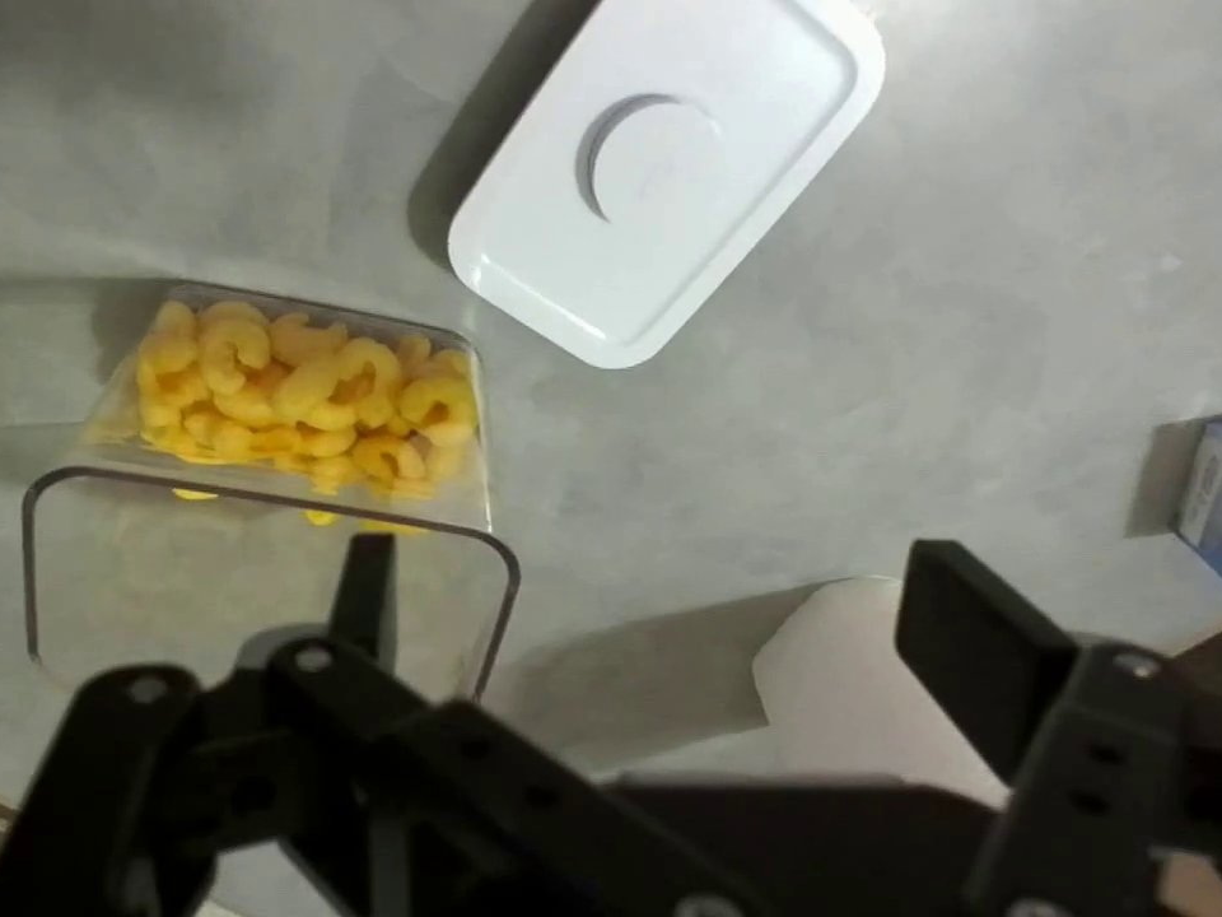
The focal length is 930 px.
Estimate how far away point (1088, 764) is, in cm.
9.0
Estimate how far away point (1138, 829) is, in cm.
8.2
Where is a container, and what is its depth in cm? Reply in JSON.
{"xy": [190, 526], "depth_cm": 48.2}
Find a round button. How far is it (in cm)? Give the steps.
Pixel: (660, 163)
Endpoints: (588, 169), (723, 149)
Size in the image = sqrt((723 - 588)**2 + (169 - 149)**2) = 136 px
Physical size ~ 5.2 cm
Depth = focal length * physical size / size in the image = 930 * 5.2 / 136 = 35.6 cm
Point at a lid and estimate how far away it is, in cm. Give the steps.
Pixel: (704, 99)
Endpoints: (559, 62), (765, 232)
Size in the image = sqrt((765 - 559)**2 + (232 - 62)**2) = 267 px
Physical size ~ 10.5 cm
Depth = focal length * physical size / size in the image = 930 * 10.5 / 267 = 36.6 cm
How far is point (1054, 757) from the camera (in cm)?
9.1
